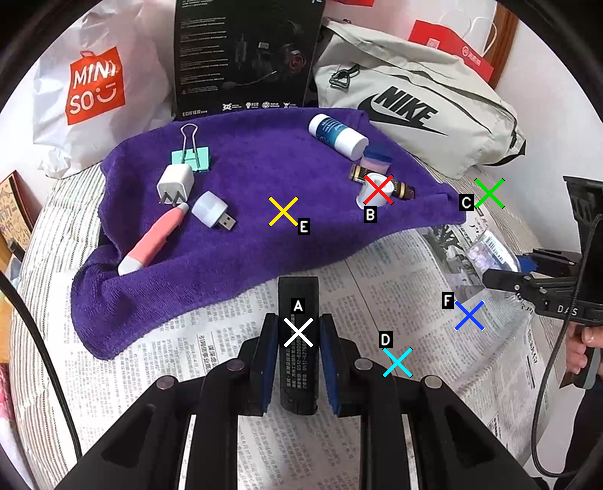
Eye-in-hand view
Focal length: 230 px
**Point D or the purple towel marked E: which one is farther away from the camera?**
The purple towel marked E

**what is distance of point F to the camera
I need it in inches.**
~6.8 inches

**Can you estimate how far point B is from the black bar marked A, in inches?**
~5.7 inches

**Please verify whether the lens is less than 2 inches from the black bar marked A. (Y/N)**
N

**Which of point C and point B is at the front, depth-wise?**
Point B

